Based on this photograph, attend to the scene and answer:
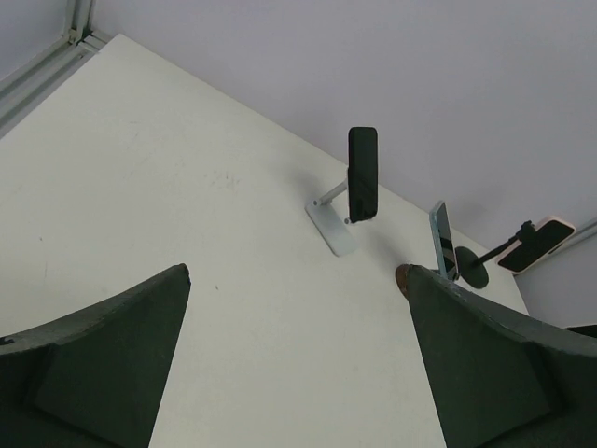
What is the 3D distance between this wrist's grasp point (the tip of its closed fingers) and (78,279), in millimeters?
326

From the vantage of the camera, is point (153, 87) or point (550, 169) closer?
point (153, 87)

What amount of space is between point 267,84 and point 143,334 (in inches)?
26.71

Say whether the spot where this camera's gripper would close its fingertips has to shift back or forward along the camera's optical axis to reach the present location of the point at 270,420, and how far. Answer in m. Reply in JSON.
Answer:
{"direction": "forward", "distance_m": 0.258}

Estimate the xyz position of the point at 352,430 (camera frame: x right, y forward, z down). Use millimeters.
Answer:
(64, 456, 252)

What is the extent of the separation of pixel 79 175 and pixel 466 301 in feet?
1.569

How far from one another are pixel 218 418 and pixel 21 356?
365 millimetres

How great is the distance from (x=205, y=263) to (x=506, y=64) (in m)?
0.627

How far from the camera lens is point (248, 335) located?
452 millimetres

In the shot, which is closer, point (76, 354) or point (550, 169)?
point (76, 354)

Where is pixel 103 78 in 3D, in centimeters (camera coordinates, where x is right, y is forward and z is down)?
(-30.6, 56.1, -23.4)

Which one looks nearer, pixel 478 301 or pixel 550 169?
pixel 478 301

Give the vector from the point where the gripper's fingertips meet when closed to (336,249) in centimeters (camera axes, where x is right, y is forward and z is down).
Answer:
(6.3, 48.8, 1.7)

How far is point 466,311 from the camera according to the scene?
0.310ft

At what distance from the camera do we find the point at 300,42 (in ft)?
2.122

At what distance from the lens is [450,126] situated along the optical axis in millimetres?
752

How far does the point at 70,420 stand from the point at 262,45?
0.690 meters

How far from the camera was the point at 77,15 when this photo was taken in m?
0.617

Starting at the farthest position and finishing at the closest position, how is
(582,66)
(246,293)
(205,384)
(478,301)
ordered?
(582,66) > (246,293) > (205,384) > (478,301)

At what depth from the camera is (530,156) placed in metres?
0.792

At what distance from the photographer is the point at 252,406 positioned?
405 millimetres

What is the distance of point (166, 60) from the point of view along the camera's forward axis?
0.680 metres

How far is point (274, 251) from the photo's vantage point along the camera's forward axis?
558 mm

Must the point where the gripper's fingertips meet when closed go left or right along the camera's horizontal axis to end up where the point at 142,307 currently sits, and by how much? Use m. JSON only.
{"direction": "left", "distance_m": 0.044}

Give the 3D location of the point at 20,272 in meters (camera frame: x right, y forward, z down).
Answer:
(-0.274, 0.353, 0.041)

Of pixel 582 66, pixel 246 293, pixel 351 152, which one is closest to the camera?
pixel 246 293

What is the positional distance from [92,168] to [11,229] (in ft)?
0.406
